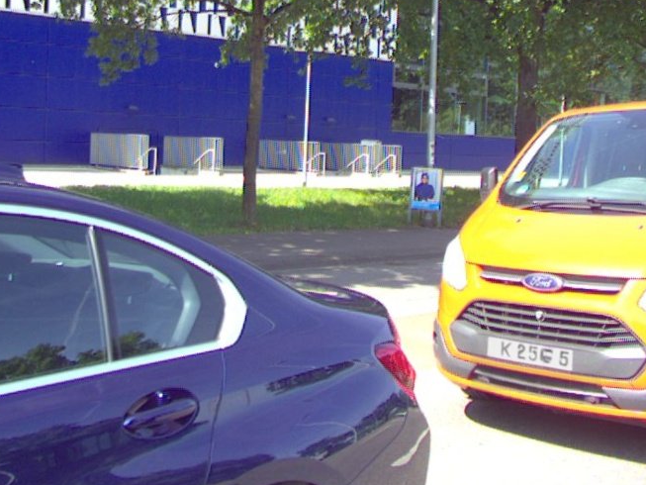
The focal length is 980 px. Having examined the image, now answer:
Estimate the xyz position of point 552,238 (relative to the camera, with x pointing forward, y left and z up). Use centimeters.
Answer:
(559, -122, 3)

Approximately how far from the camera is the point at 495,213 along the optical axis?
241 inches

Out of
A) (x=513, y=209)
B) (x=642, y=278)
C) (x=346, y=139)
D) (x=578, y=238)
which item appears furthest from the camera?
(x=346, y=139)

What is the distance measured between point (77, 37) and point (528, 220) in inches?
1105

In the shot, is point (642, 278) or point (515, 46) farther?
point (515, 46)

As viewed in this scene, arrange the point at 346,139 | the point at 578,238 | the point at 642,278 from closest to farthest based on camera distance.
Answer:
the point at 642,278 < the point at 578,238 < the point at 346,139

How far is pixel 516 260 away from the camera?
5.61m

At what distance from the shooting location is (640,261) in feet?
17.2

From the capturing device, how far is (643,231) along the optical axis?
17.7ft

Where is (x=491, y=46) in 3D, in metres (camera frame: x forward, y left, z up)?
(23.87, -3.93, 4.53)

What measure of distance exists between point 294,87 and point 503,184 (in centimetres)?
3354

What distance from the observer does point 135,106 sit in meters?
33.3

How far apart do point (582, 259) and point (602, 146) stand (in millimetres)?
2317

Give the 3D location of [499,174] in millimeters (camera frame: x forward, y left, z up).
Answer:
(6894, -1169, 455)

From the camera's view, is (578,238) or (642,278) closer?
(642,278)

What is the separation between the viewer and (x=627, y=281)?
5220 mm

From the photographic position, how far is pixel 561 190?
6.11 m

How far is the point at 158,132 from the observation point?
34.6 m

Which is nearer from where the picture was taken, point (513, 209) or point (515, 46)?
point (513, 209)

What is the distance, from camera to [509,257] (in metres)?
5.63

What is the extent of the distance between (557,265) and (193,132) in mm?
31261

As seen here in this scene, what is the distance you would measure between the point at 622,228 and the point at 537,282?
0.52 metres

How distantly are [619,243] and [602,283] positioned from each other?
0.77 feet
